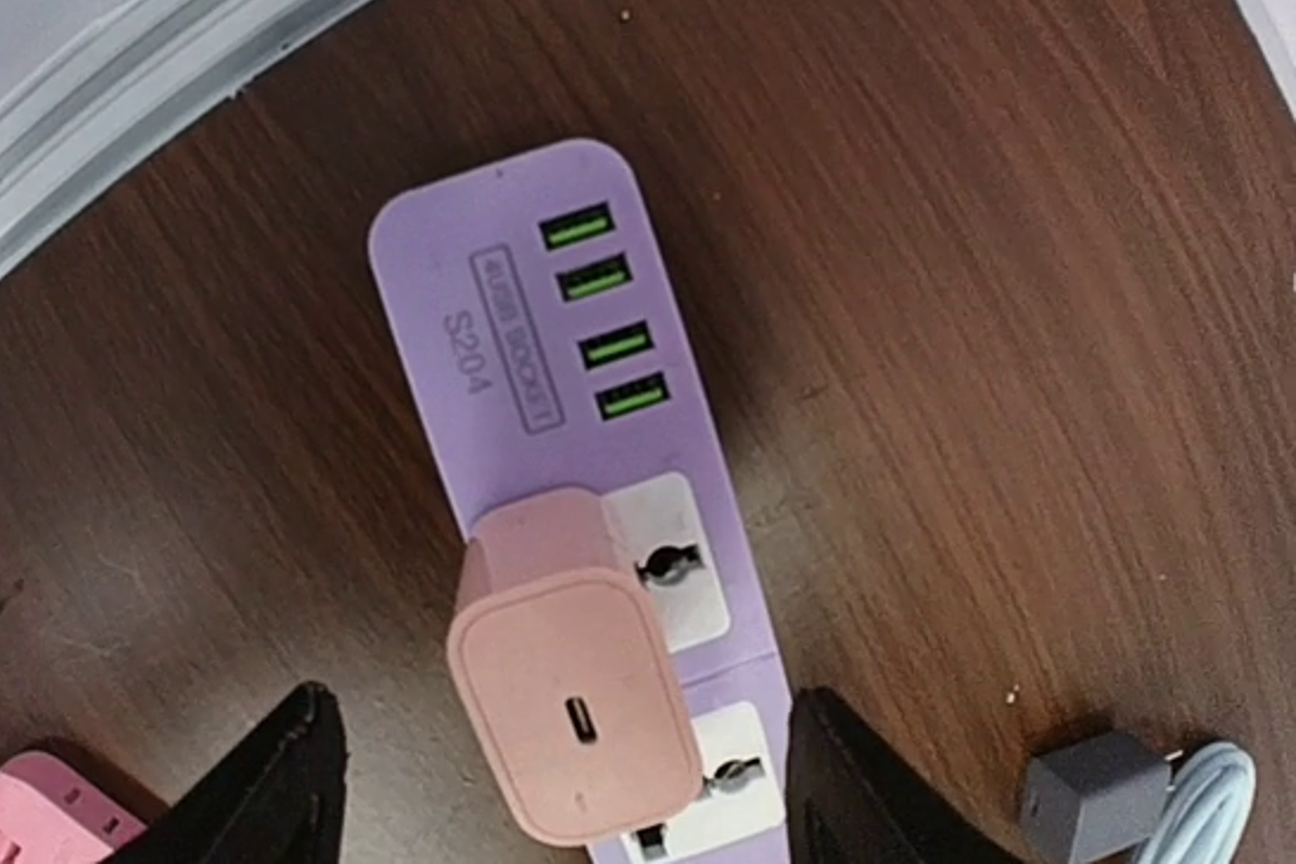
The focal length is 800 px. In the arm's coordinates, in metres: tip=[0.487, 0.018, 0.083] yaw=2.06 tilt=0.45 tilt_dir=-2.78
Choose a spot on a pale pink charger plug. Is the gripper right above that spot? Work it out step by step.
Pale pink charger plug: at (566, 680)
Spot straight below the gripper: (563, 720)
Gap right in the image: about 0.000 m
Gap up in the image: about 0.007 m
Image right, in the arm's axes = (cos(yaw), sin(yaw)) = (cos(2.06), sin(2.06)) = (-0.470, 0.883)
Image up, in the arm's axes = (-sin(yaw), cos(yaw)) = (-0.883, -0.470)
Move = gap right * image right + gap up * image up = 0.000 * (-0.470, 0.883) + 0.007 * (-0.883, -0.470) = (-0.006, -0.003) m
New position = tip + move = (0.487, 0.018) + (-0.006, -0.003) = (0.481, 0.015) m
Length of the move = sqrt((-0.006)^2 + (-0.003)^2) = 0.007 m
Lined up (within 0.02 m)? 0.007 < 0.02, so yes
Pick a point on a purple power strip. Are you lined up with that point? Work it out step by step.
Purple power strip: at (485, 324)
Spot straight below the gripper: (563, 720)
Gap right in the image: about -0.011 m
Gap up in the image: about 0.054 m
Image right, in the arm's axes = (cos(yaw), sin(yaw)) = (cos(2.06), sin(2.06)) = (-0.470, 0.883)
Image up, in the arm's axes = (-sin(yaw), cos(yaw)) = (-0.883, -0.470)
Move = gap right * image right + gap up * image up = -0.011 * (-0.470, 0.883) + 0.054 * (-0.883, -0.470) = (-0.043, -0.035) m
New position = tip + move = (0.487, 0.018) + (-0.043, -0.035) = (0.444, -0.017) m
Length of the move = sqrt((-0.043)^2 + (-0.035)^2) = 0.055 m
Lined up (within 0.02 m)? 0.055 >= 0.02, so no
